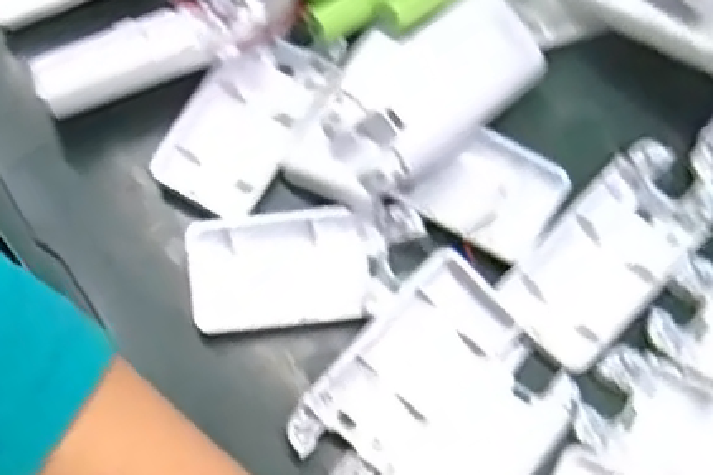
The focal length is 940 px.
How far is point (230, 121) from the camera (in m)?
0.386
